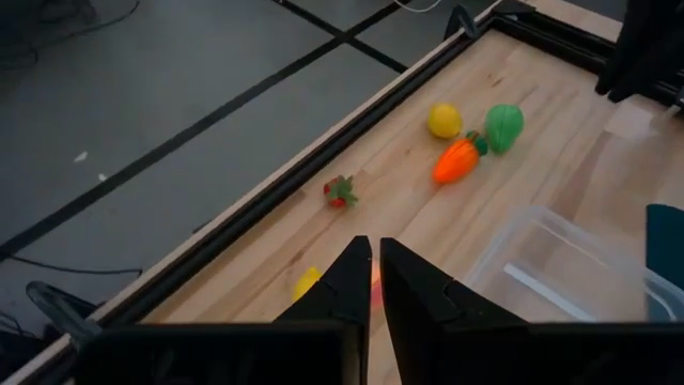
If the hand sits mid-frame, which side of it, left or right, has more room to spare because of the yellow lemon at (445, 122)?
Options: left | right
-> left
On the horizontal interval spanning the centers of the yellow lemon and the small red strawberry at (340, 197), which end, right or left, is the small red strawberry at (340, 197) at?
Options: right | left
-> left
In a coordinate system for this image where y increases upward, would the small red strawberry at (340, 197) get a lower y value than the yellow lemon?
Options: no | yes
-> yes
